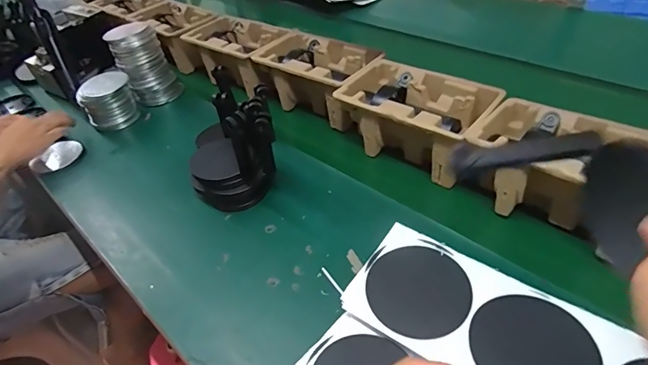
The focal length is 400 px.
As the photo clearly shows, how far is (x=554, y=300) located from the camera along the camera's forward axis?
36.0cm

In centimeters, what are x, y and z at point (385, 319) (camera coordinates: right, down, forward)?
(5.6, 12.4, 36.4)

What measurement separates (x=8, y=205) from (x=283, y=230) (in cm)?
90.6

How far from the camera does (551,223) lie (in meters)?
0.547

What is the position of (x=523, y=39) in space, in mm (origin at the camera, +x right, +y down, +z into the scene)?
(557, -400, 1144)

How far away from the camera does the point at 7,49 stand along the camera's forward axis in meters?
1.097

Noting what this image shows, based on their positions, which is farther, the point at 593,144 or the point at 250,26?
the point at 250,26

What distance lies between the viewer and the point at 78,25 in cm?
93.6

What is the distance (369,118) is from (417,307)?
341 mm

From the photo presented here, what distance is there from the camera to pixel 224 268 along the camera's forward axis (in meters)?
0.544

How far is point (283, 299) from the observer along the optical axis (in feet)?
1.617

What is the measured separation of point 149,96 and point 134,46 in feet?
0.356

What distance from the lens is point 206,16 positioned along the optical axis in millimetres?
973

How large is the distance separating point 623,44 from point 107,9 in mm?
1338

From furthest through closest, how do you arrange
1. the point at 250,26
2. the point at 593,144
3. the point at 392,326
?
1. the point at 250,26
2. the point at 392,326
3. the point at 593,144

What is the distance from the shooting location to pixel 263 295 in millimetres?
501

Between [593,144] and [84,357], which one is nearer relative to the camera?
[593,144]

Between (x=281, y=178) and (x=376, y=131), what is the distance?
17.0 cm

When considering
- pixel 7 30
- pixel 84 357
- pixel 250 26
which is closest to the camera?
pixel 250 26

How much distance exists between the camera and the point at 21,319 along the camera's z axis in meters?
0.788

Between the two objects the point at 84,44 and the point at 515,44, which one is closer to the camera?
the point at 84,44

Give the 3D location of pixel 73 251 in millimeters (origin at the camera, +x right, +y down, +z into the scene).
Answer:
(-531, 146, 830)

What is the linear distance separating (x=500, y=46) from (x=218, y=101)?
912 mm
